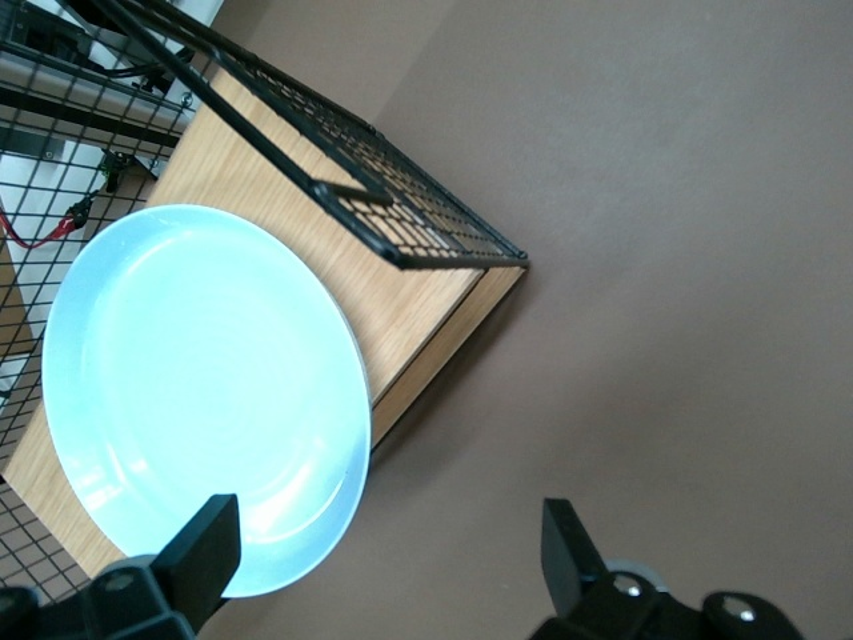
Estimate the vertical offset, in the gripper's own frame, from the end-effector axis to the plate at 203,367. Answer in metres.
up 0.027 metres
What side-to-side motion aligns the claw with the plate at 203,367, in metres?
left 0.100 metres
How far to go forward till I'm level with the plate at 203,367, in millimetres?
95 millimetres
